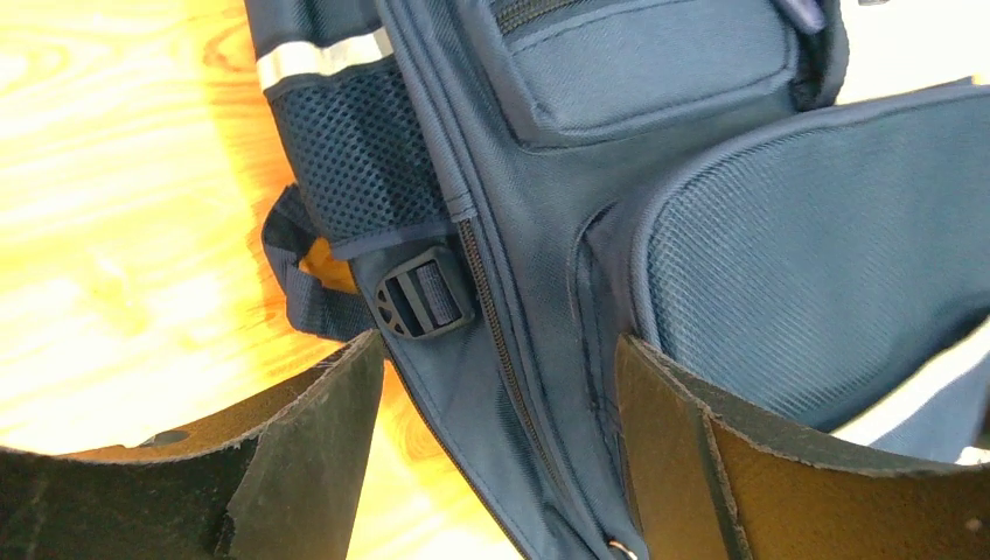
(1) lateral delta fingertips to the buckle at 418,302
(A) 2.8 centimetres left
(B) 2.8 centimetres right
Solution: A
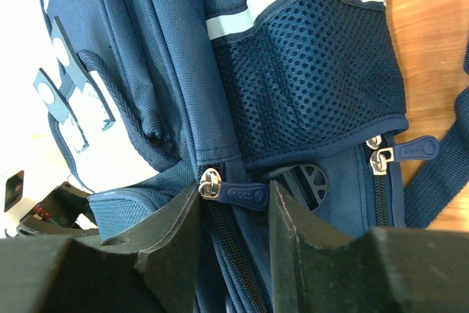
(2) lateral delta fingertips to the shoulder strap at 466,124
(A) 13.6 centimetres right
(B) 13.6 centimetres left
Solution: A
